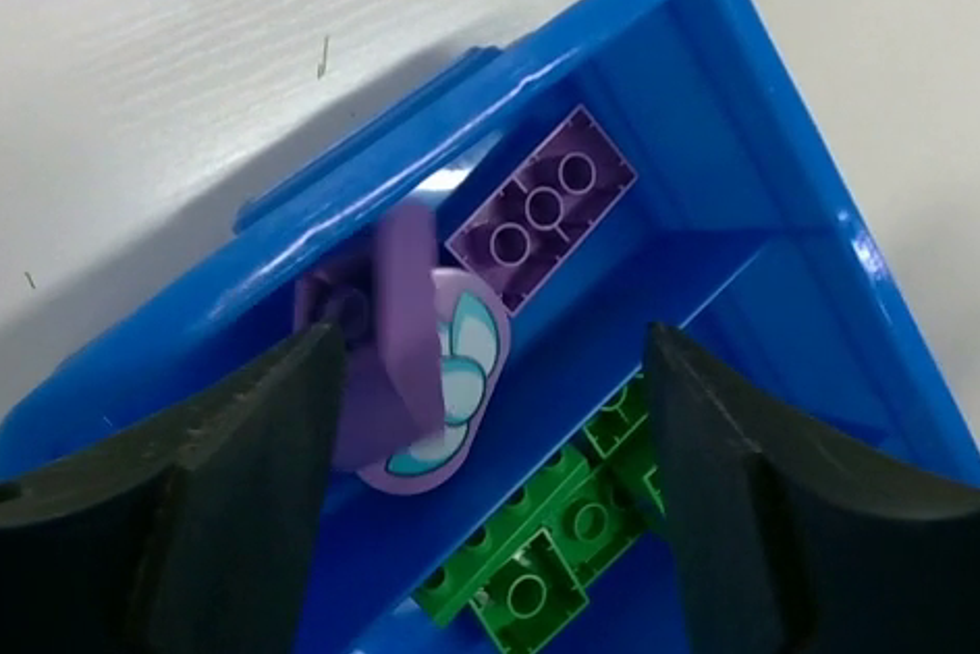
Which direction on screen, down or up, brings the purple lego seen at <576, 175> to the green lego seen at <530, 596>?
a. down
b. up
a
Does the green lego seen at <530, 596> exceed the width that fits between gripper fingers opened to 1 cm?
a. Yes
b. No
a
